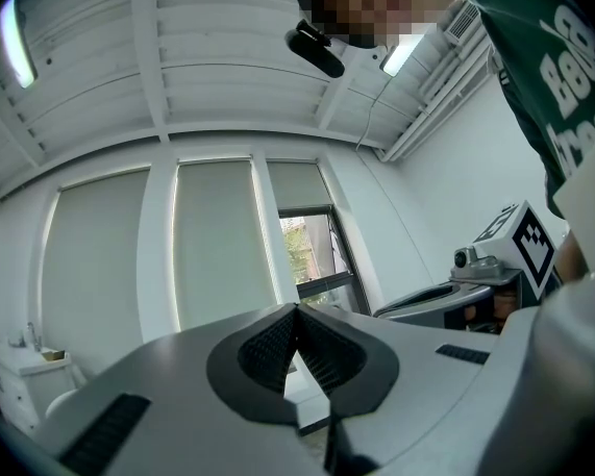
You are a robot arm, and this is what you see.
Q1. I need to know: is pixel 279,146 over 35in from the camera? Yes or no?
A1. Yes.

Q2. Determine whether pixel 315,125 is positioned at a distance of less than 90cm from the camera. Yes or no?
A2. No.

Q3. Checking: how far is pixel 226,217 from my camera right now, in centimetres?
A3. Roughly 128cm.

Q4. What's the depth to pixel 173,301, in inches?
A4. 35in or so.

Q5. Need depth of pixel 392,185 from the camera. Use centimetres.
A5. Close to 198cm.

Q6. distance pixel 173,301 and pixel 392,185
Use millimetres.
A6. Approximately 2732mm.

